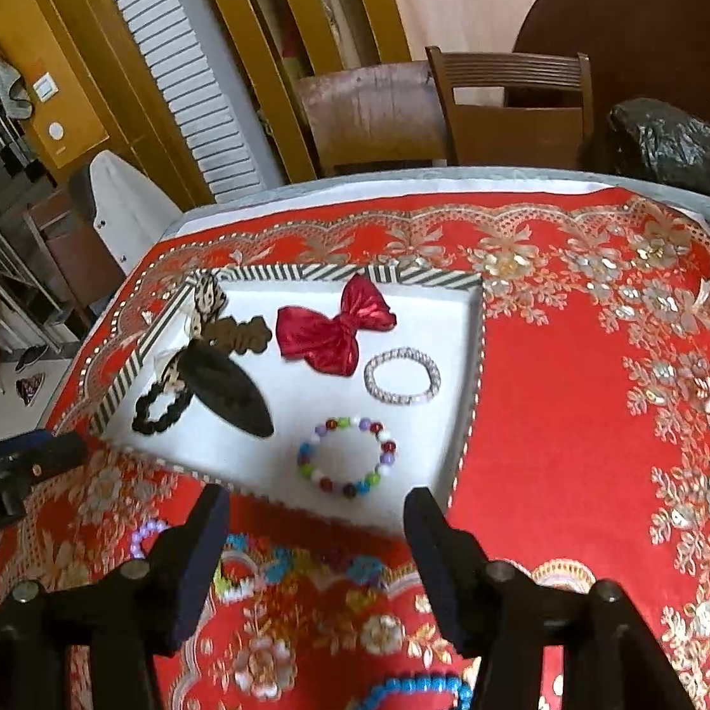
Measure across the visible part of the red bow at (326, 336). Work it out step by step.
Physical size ≈ 10.7 cm
Edges: (282, 357), (389, 308)
Apparent size = √((389 − 282)² + (357 − 308)²) = 118 px
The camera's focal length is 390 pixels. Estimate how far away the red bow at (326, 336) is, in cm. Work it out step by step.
Distance = focal length × physical size ÷ apparent size = 390 × 10.7 ÷ 118 = 35.4 cm
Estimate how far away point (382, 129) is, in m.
0.801
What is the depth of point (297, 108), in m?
0.856
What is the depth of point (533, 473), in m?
0.234
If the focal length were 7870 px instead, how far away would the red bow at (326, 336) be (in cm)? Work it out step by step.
Distance = focal length × physical size ÷ apparent size = 7870 × 10.7 ÷ 118 = 713.6 cm
